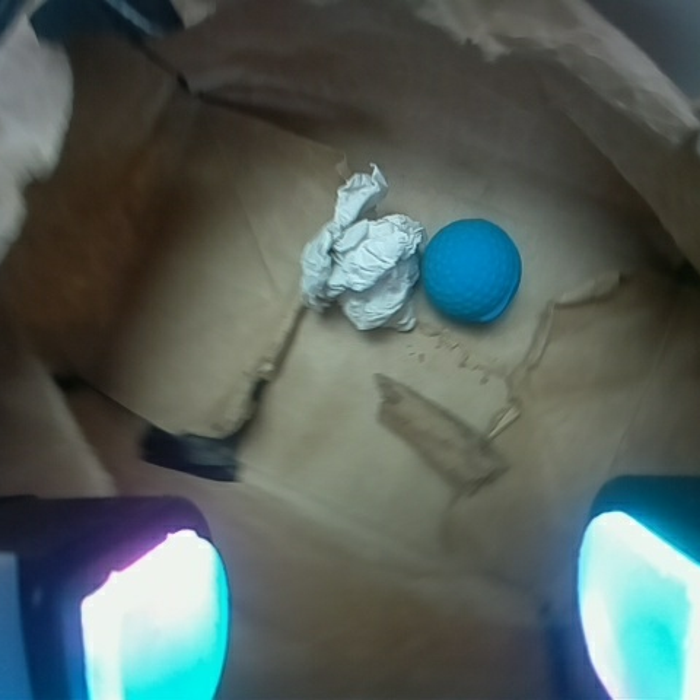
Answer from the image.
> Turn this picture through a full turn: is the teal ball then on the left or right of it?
Right
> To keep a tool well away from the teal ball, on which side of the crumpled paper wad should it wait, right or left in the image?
Left
